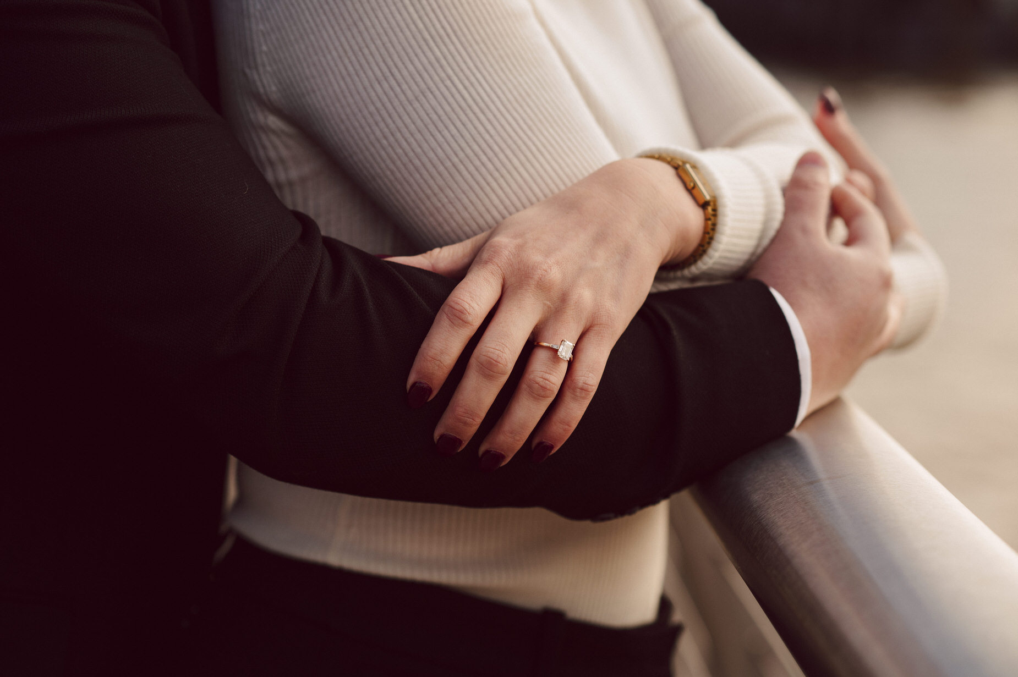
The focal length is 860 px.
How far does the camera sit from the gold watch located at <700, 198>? ~18.7 inches
